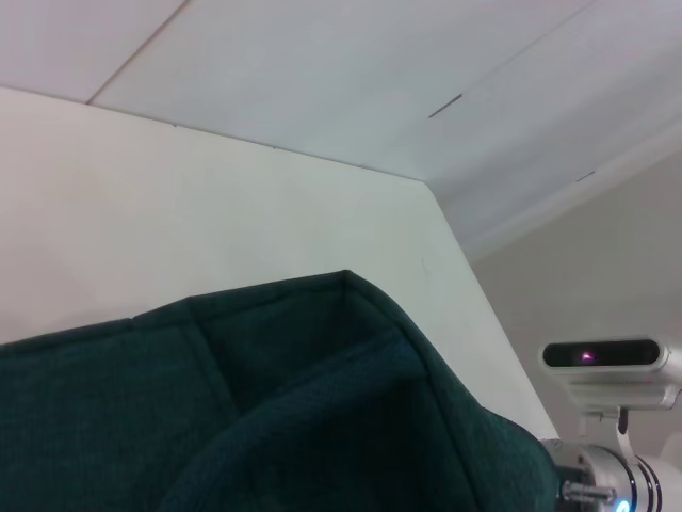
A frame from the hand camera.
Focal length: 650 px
From this vantage point, how far off is the point at column 87, row 156 (centimetres)? Digits only. -> 44.4
Please verify whether the lens is less than 50 centimeters from the point at column 55, row 240. -> yes
How much deeper does the point at column 659, row 116 sit in the image than the point at column 420, row 27 (centimetres)? Digits only. -> 51.5
Depth to the point at column 634, row 157, please. In centimetres, please. Digits only. -> 125.5
How far back from the lens is the point at column 451, row 125 (centimetres)? Digits only. -> 76.1
In this picture, how far from the camera is the point at column 544, row 53 (centimetres)? Digits only. -> 66.9
Based on this photo, what's the distance between the point at column 55, row 240 and the point at column 87, row 156 (centimetres)? Digits only. -> 8.0
